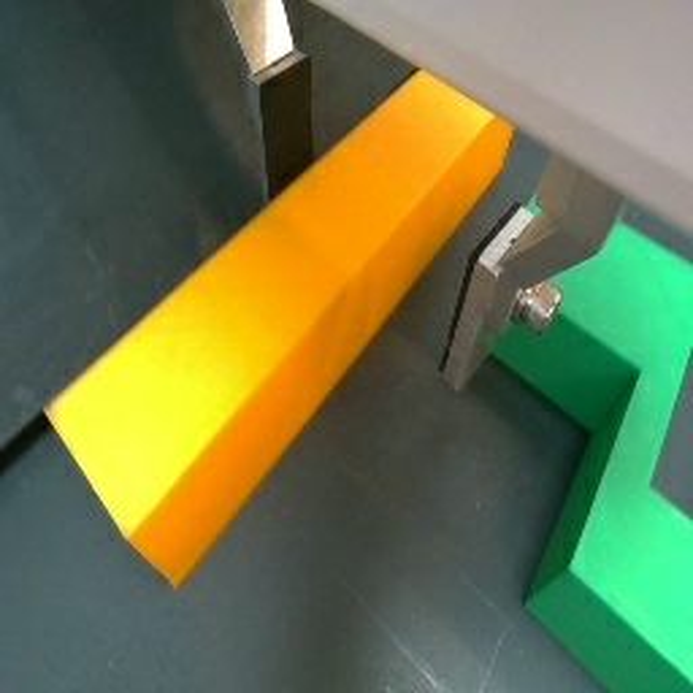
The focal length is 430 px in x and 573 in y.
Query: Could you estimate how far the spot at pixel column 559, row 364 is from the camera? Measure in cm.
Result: About 14.1 cm.
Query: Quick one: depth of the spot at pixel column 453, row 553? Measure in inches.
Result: About 5.0 in.
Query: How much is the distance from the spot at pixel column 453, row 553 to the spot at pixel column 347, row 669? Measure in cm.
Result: About 4.0 cm.
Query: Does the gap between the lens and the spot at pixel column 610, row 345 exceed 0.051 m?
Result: Yes.
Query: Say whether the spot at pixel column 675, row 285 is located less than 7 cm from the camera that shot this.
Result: No.
